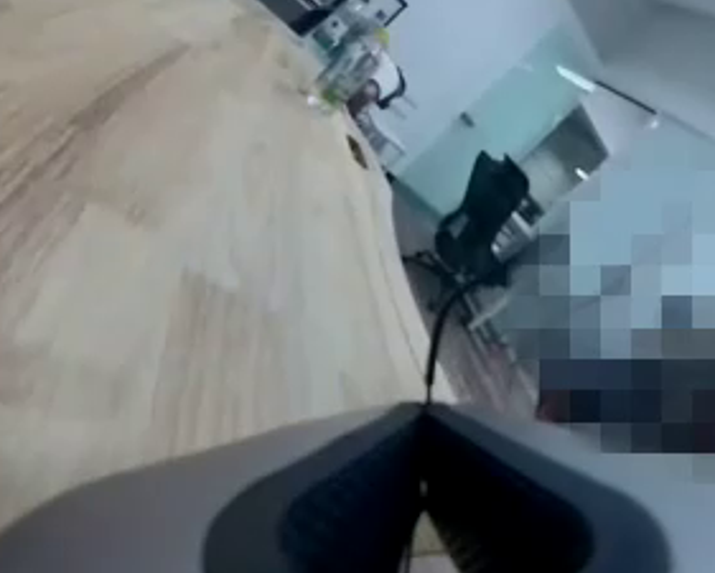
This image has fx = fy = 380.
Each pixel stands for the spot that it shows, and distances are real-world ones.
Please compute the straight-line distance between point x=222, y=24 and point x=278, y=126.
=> 28.6 cm
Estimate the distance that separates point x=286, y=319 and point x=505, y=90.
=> 420.4 cm
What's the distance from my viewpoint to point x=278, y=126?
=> 42.2 cm
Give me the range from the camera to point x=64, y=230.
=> 14.9 cm
